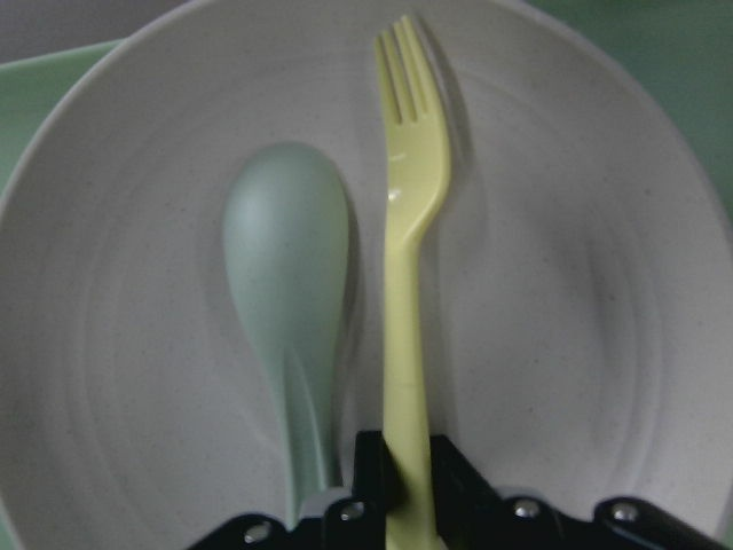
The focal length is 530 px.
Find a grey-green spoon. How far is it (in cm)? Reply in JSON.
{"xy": [288, 264], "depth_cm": 14.8}
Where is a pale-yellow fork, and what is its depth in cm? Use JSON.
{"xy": [407, 230], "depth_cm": 15.0}
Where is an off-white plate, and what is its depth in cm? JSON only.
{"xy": [574, 288], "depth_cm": 15.2}
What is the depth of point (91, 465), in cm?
15.8
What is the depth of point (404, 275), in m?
0.149
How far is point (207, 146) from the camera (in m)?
0.159
